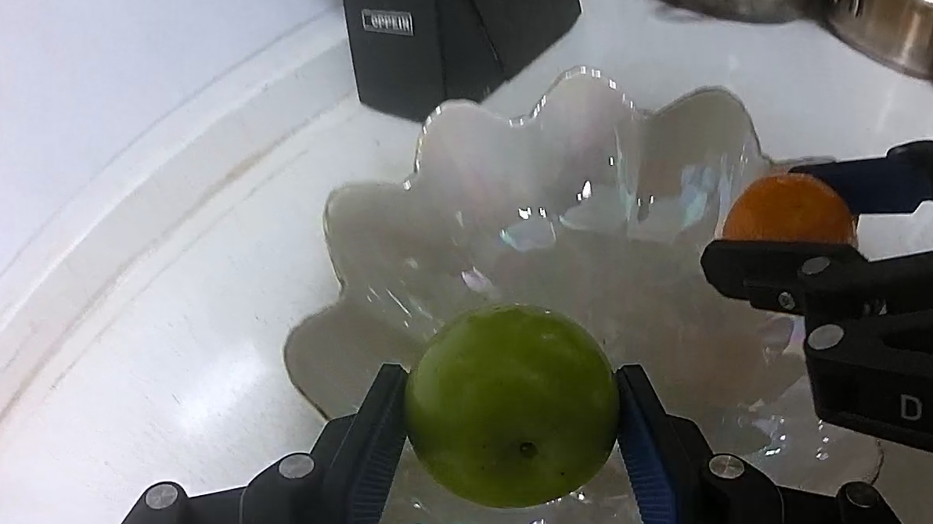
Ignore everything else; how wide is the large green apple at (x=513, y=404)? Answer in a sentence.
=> Side to side, the width of the large green apple at (x=513, y=404) is about 46 millimeters.
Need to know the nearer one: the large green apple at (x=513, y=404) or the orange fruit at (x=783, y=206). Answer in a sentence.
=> In this photo, of the large green apple at (x=513, y=404) and the orange fruit at (x=783, y=206), the one closer to the camera is the large green apple.
